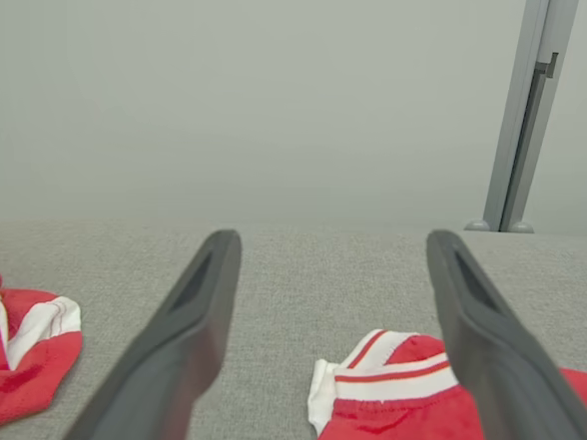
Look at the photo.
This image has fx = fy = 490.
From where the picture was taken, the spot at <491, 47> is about 631 mm away.
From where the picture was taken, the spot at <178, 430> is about 72 mm away.
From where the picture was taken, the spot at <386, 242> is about 431 mm away.
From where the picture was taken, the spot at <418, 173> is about 717 mm away.
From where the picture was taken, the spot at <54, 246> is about 435 mm away.
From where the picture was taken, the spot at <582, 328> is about 308 mm away.
